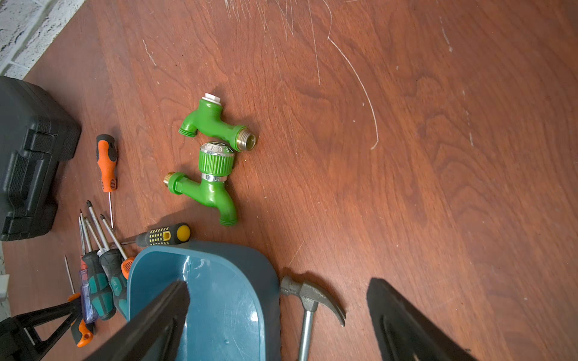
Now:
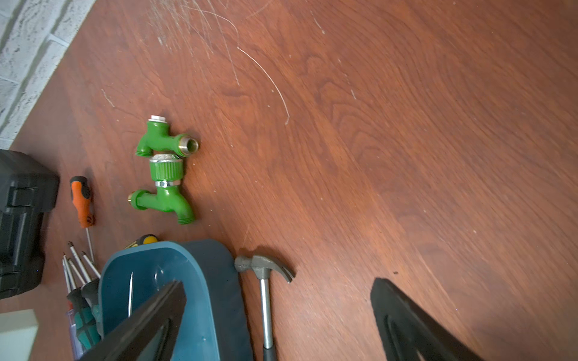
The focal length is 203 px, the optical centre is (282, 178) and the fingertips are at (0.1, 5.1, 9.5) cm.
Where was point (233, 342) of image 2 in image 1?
out of view
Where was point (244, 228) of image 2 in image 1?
[294, 247]
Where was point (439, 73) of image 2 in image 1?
out of view
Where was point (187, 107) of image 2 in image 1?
[247, 91]
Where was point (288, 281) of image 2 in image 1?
[340, 322]
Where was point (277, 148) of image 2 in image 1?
[354, 173]
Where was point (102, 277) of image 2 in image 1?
[132, 266]
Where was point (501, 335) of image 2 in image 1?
out of view
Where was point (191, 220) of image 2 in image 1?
[234, 223]
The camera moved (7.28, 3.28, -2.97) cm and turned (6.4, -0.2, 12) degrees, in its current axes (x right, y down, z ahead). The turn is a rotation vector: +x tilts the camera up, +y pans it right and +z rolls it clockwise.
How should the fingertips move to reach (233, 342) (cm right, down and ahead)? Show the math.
Match in image 1: out of view, so can't triangulate
Depth ≈ 19.0 cm
Right of the camera ≈ -4.5 cm
Down from the camera ≈ 14.3 cm
Offset = (right, down, depth) − fingertips = (-4.5, 14.3, 19.0) − (0.1, 5.1, 9.5) = (-4.6, 9.2, 9.5) cm
Would the fingertips close on that exact spot? no
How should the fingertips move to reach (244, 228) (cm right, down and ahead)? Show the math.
Match in image 1: (294, 247)
Lens distortion: small
With the camera's turn undone = (294, 247) rotated by (-6.4, 0.2, -12) degrees = (312, 269)
Shift in x = 312 − 244 = 68 px
Pixels from centre = 312 − 282 = 30 px
Depth = (focal length × move right − pixels from centre × move ahead) / shift = (203 × 7.28 − 30 × (-2.97)) / 68 = (1477.84 − (-89.1)) / 68 = 1566.94 / 68 = 23.0 cm
Right of the camera ≈ -4.2 cm
Down from the camera ≈ 5.2 cm
Offset = (right, down, depth) − fingertips = (-4.2, 5.2, 23.0) − (0.1, 5.1, 9.5) = (-4.3, 0.1, 13.5) cm
Would the fingertips close on that exact spot? no
